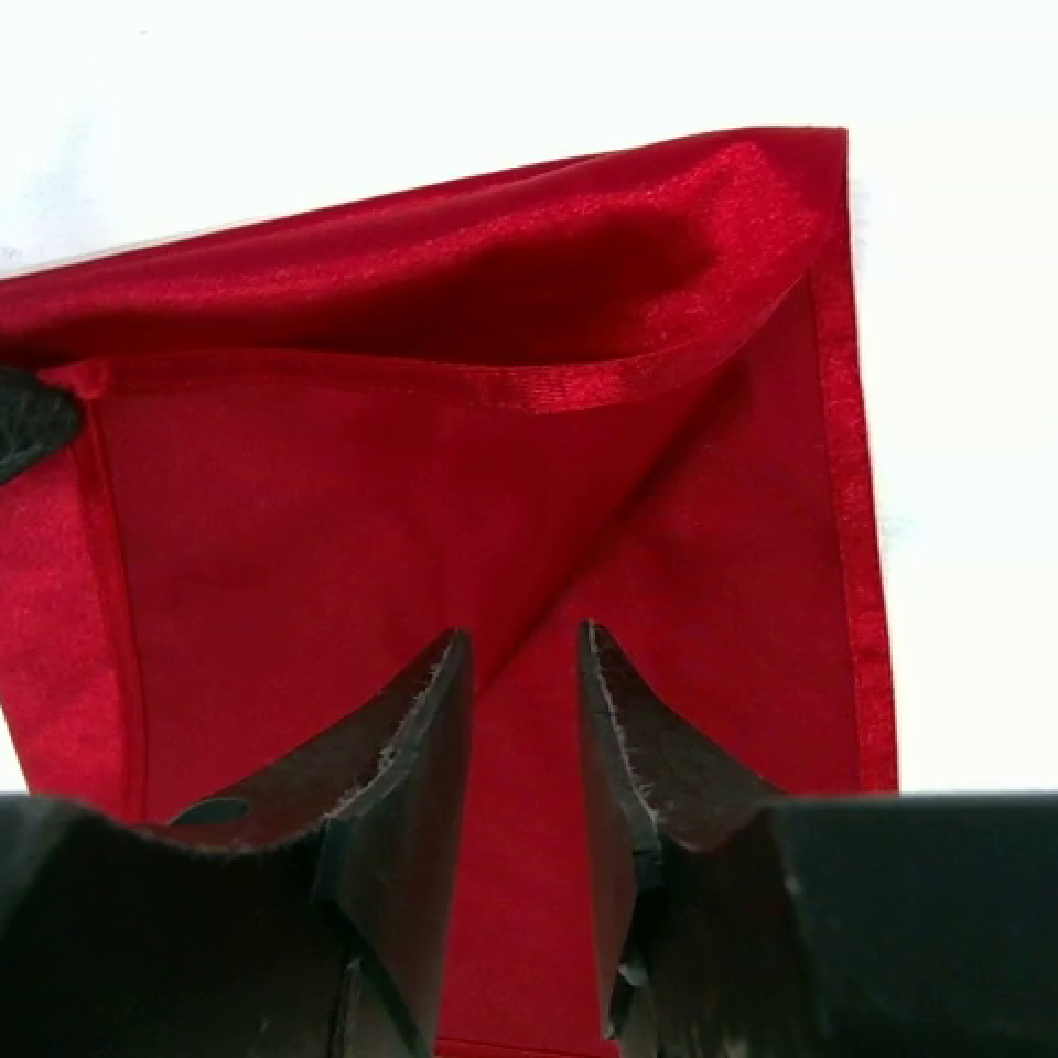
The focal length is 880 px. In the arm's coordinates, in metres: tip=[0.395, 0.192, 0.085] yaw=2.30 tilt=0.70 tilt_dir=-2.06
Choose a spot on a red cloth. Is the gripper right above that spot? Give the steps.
Red cloth: pixel (516, 406)
Spot straight below the gripper: (600, 565)
Offset right in the image ~ -0.012 m
Offset up in the image ~ 0.039 m
Image right, in the arm's axes = (cos(yaw), sin(yaw)) = (cos(2.30), sin(2.30)) = (-0.666, 0.746)
Image up, in the arm's axes = (-sin(yaw), cos(yaw)) = (-0.746, -0.666)
Move = offset right * image right + offset up * image up = -0.012 * (-0.666, 0.746) + 0.039 * (-0.746, -0.666) = (-0.021, -0.035) m
Goal = tip + move = (0.395, 0.192) + (-0.021, -0.035) = (0.374, 0.157) m
Distance to move = sqrt((-0.021)**2 + (-0.035)**2) = 0.041 m
Lined up (within 0.02 m)? 0.041 >= 0.02, so no
